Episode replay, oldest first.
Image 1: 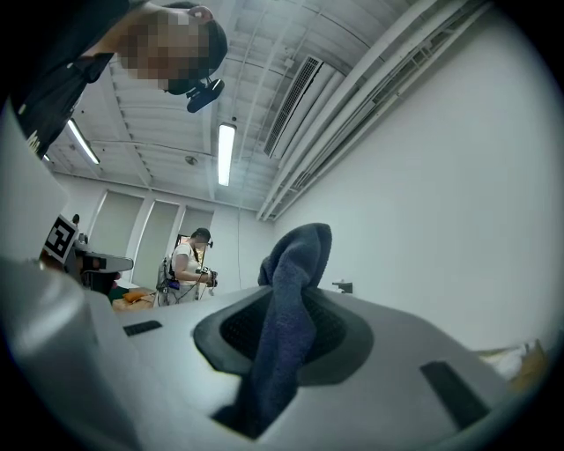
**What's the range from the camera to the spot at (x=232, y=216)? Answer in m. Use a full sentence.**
The spot at (x=232, y=216) has a depth from the camera of 3.06 m.

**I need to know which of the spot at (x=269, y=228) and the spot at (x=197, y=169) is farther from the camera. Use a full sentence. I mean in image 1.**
Looking at the spot at (x=269, y=228) and the spot at (x=197, y=169), the one further back is the spot at (x=269, y=228).

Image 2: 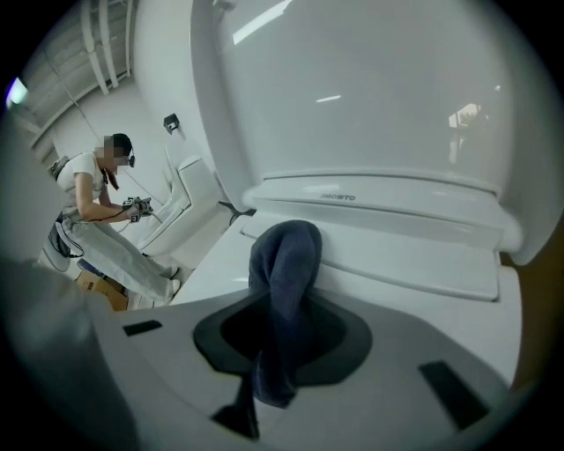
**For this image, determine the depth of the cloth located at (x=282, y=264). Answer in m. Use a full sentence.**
The estimated depth of the cloth located at (x=282, y=264) from the camera is 0.10 m.

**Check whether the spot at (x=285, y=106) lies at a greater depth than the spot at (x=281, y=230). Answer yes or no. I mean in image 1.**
No.

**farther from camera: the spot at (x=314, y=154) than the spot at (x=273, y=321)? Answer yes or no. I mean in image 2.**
Yes.

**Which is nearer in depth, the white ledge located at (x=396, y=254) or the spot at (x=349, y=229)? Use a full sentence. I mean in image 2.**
Of the white ledge located at (x=396, y=254) and the spot at (x=349, y=229), nearest the camera position is the white ledge located at (x=396, y=254).

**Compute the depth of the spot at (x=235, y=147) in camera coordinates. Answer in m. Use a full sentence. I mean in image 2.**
Measured from the camera, the spot at (x=235, y=147) is 0.20 m away.

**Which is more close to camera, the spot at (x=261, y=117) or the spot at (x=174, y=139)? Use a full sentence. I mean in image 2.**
From the camera's viewpoint, the closer of the spot at (x=261, y=117) and the spot at (x=174, y=139) is the spot at (x=261, y=117).

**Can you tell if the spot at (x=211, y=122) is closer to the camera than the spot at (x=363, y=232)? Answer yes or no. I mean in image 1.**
No.

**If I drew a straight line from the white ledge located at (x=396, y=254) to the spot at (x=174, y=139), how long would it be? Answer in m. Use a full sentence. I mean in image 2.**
The white ledge located at (x=396, y=254) and the spot at (x=174, y=139) sit about 1.89 m from each other.

